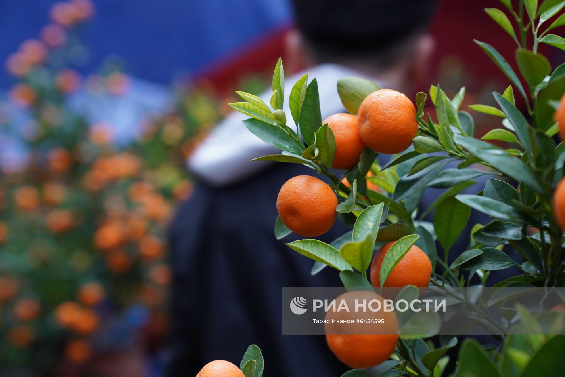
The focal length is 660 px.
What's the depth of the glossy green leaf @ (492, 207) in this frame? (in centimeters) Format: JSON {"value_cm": 37.2}
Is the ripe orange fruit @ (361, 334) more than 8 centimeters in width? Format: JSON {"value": false}
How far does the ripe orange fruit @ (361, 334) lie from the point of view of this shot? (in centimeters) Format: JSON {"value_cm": 36.9}
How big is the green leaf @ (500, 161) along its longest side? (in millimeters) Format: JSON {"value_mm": 55}
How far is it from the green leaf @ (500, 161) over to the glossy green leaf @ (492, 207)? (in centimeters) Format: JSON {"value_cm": 3.2}
